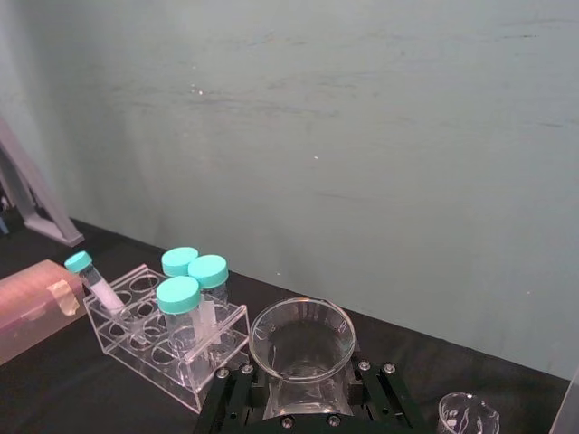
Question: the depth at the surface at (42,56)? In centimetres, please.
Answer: Around 114.3 cm.

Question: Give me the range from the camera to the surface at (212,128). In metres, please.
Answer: It's 0.900 m away.

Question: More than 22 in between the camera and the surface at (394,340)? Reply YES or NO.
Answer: NO

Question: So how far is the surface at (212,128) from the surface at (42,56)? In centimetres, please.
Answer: Straight line: 71.5 cm.

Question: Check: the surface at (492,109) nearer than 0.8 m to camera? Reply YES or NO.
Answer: YES

